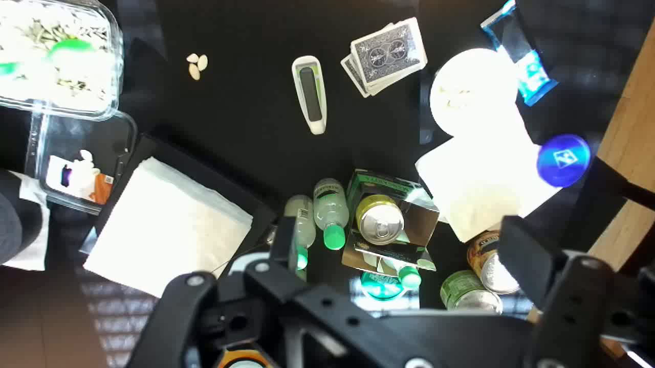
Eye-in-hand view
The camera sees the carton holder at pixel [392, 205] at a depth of 503 mm.
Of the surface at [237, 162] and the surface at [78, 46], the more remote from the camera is the surface at [237, 162].
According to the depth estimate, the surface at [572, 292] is 96 mm from the camera.
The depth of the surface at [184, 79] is 534 mm.
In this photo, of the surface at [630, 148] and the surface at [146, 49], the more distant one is the surface at [630, 148].
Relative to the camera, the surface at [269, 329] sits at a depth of 116 mm.
